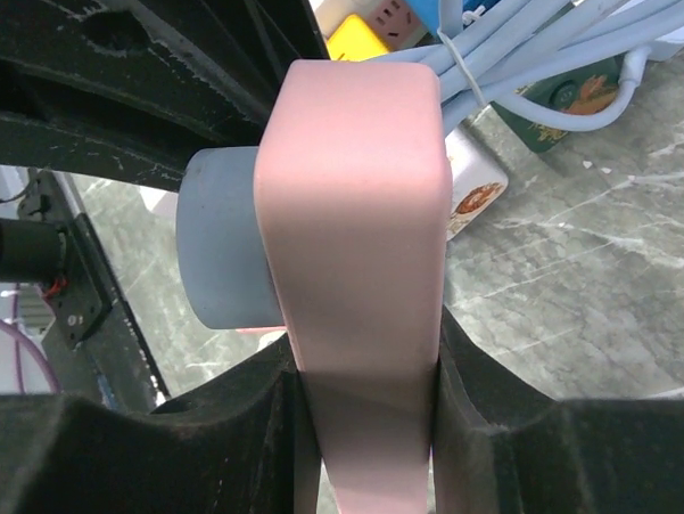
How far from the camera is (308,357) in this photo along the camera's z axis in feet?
0.31

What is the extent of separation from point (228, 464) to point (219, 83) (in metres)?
0.07

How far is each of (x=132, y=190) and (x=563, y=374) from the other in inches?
16.53

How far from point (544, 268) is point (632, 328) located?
54 millimetres

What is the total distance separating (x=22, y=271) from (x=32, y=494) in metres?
0.54

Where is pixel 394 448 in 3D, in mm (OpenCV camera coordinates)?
(12, 44, 114)

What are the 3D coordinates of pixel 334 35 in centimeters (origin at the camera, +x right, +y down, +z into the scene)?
(-0.4, -12.6, 28.2)

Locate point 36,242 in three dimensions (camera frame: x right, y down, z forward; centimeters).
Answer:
(-29.1, -1.4, 50.8)

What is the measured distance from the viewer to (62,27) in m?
0.08

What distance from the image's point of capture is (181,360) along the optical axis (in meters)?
0.44

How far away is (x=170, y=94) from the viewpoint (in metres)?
0.09

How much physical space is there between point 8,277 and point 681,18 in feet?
1.82

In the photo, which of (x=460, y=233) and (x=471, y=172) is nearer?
(x=471, y=172)

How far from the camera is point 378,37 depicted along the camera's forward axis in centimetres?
28.2

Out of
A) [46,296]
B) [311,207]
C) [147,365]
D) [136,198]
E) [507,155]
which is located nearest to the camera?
[311,207]

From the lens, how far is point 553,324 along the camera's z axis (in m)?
0.26

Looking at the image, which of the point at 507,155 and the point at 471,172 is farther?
the point at 507,155

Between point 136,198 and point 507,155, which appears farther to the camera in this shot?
point 136,198

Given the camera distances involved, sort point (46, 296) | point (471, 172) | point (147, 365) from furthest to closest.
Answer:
point (46, 296) → point (147, 365) → point (471, 172)

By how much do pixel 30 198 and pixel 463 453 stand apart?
0.63 meters

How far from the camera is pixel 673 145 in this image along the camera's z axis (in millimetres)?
232

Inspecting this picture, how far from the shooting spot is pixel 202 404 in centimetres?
7.7

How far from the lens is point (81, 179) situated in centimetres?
55.1
